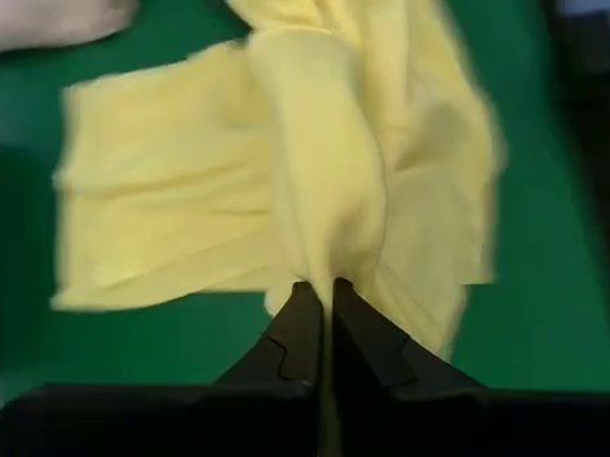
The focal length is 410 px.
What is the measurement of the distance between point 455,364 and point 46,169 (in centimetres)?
50.2

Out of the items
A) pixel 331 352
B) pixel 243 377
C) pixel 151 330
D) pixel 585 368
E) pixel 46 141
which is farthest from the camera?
pixel 46 141

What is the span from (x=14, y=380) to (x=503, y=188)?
1.792ft

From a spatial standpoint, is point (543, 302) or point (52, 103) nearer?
point (543, 302)

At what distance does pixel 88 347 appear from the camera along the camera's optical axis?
425 millimetres

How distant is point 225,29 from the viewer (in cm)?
44.6

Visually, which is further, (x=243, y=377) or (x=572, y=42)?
(x=572, y=42)

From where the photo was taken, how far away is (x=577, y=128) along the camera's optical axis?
1.070 ft

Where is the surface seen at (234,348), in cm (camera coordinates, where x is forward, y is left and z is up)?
(38.1, 6.7, -11.3)

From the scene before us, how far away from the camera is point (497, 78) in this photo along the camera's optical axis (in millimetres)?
351

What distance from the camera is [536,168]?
331 millimetres

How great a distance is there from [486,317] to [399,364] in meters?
0.29

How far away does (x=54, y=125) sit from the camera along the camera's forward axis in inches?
19.62

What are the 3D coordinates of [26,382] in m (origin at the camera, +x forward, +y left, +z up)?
(0.441, 0.320, -0.177)

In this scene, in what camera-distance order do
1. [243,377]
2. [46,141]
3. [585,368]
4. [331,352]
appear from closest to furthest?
[243,377] < [331,352] < [585,368] < [46,141]

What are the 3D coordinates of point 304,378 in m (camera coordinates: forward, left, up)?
(0.060, 0.000, -0.022)

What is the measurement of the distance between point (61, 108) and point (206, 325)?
345 millimetres

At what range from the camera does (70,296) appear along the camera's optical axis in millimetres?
434

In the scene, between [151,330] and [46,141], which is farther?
[46,141]

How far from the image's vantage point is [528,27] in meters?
0.35

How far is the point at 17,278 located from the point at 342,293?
1.712 ft

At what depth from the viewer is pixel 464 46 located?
1.193 ft

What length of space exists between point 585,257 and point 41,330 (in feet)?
1.75
